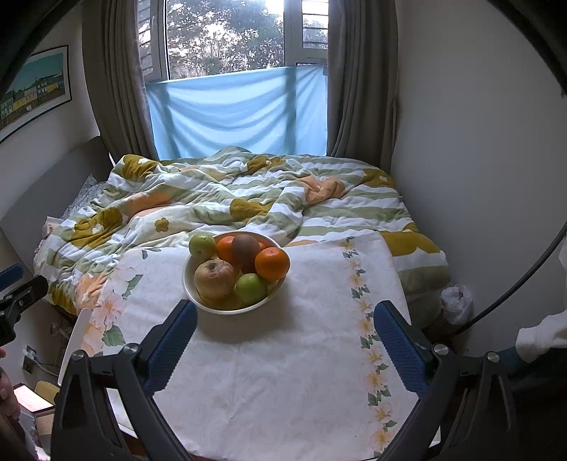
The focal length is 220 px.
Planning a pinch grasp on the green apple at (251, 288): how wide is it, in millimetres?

49 mm

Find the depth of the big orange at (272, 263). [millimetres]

351 mm

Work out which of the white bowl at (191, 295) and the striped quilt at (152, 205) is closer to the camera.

the white bowl

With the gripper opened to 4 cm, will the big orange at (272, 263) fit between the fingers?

no

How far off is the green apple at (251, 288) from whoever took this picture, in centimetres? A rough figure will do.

34 cm

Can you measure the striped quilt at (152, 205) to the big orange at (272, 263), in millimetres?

842 mm

